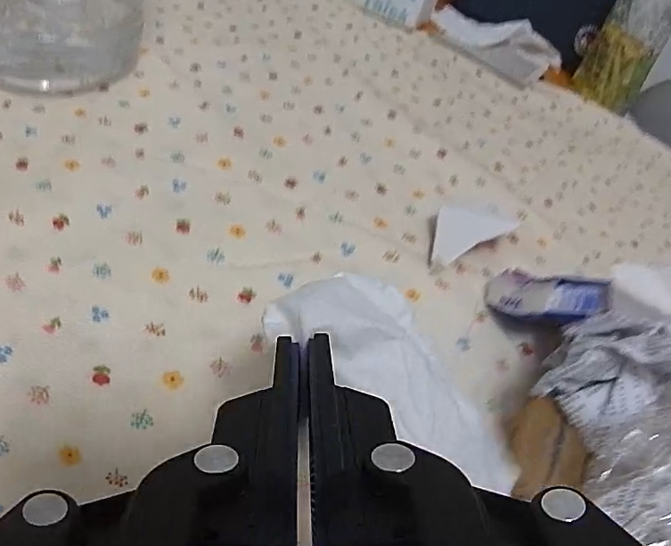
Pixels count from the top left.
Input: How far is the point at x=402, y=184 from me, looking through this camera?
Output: 326 mm.
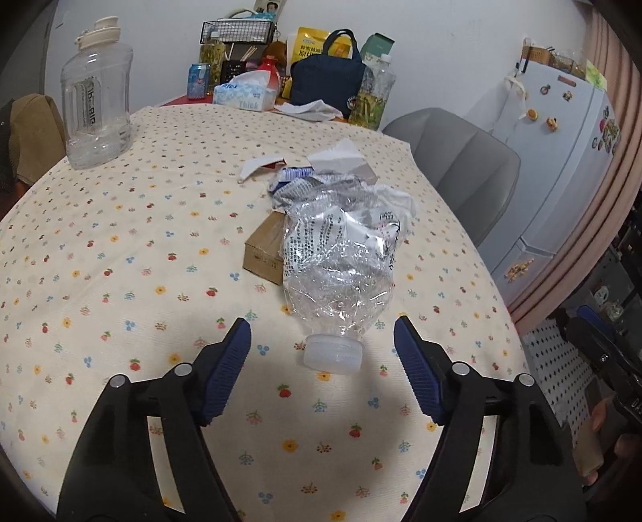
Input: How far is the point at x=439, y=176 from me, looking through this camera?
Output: 683 mm.
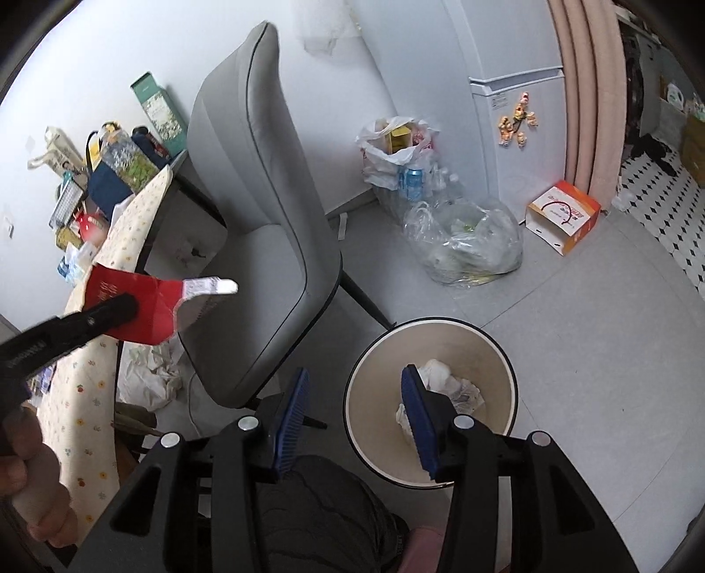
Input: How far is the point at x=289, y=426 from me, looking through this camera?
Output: 84 mm.
